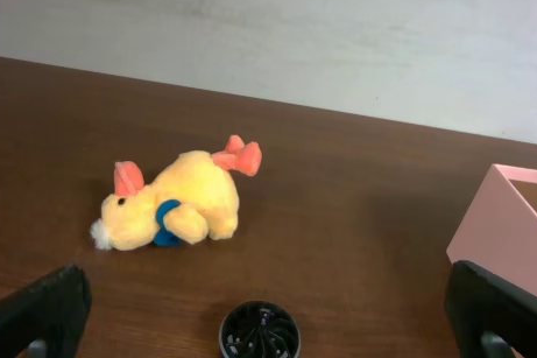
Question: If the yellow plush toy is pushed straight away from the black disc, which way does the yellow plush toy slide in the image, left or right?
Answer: Left

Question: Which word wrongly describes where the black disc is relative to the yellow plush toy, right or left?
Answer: Left

